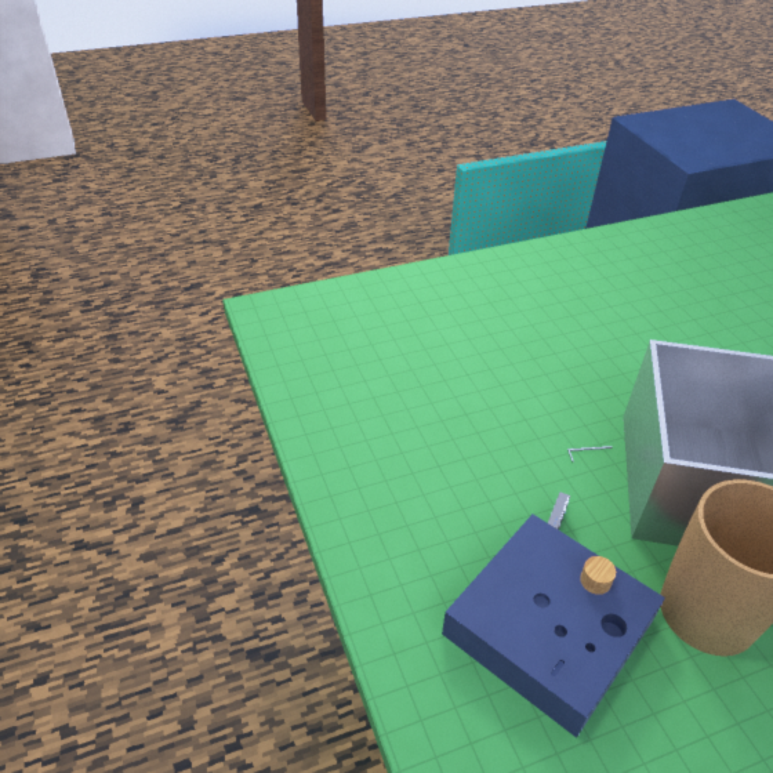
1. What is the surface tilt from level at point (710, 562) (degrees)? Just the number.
90
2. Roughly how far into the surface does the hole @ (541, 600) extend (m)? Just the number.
0.007
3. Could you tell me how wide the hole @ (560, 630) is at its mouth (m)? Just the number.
0.014
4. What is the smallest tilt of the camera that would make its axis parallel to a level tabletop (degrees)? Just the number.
43
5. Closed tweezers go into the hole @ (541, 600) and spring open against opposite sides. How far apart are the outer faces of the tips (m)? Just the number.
0.017
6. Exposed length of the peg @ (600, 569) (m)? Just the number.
0.022
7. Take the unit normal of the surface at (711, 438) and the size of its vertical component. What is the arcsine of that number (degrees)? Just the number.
90
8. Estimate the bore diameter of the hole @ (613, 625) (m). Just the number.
0.026
